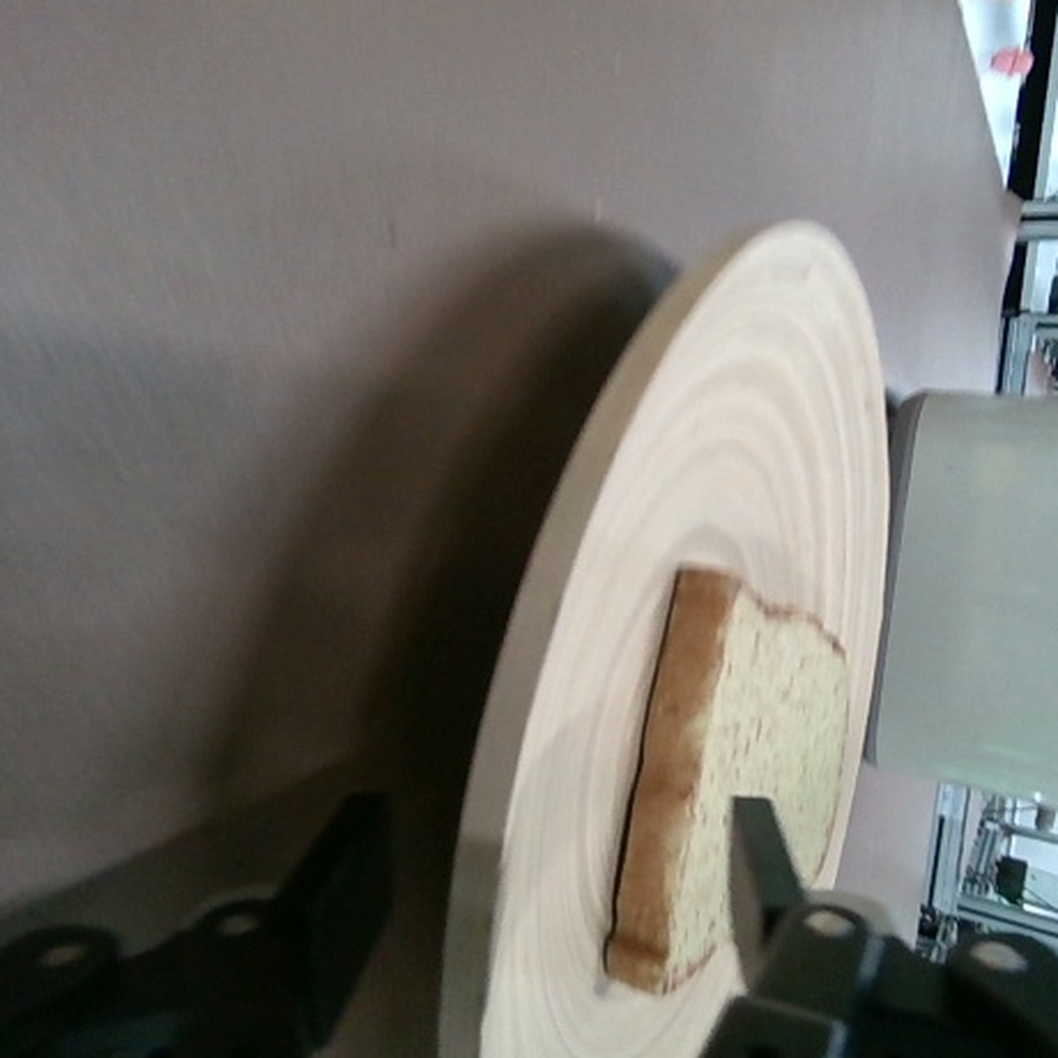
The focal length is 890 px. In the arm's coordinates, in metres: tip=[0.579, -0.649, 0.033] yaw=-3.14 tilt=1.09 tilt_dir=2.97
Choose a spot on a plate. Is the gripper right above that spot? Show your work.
Plate: at (631, 642)
Spot straight below the gripper: (530, 862)
Gap right in the image ≈ 0.055 m
Gap up in the image ≈ 0.024 m
Image right, in the arm's axes = (cos(yaw), sin(yaw)) = (cos(-3.14), sin(-3.14)) = (-1.000, -0.002)
Image up, in the arm's axes = (-sin(yaw), cos(yaw)) = (0.002, -1.000)
Move = gap right × image right + gap up × image up = 0.055 × (-1.000, -0.002) + 0.024 × (0.002, -1.000) = (-0.055, -0.024) m
Target = tip + move = (0.579, -0.649) + (-0.055, -0.024) = (0.524, -0.673) m
Distance to move = √((-0.055)² + (-0.024)²) = 0.060 m
Lined up (within 0.02 m)? 0.060 ≥ 0.02, so no
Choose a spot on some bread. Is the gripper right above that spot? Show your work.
Bread: at (750, 716)
Spot straight below the gripper: (530, 862)
Gap right in the image ≈ 0.101 m
Gap up in the image ≈ -0.012 m, after correcting for the viewing angle (in raw pixels, the point is above the landing spot)
Image right, in the arm's axes = (cos(yaw), sin(yaw)) = (cos(-3.14), sin(-3.14)) = (-1.000, -0.002)
Image up, in the arm's axes = (-sin(yaw), cos(yaw)) = (0.002, -1.000)
Move = gap right × image right + gap up × image up = 0.101 × (-1.000, -0.002) + (-0.012) × (0.002, -1.000) = (-0.101, 0.012) m
Target = tip + move = (0.579, -0.649) + (-0.101, 0.012) = (0.478, -0.637) m
Distance to move = √((-0.101)² + 0.012²) = 0.102 m
Lined up (within 0.02 m)? 0.102 ≥ 0.02, so no
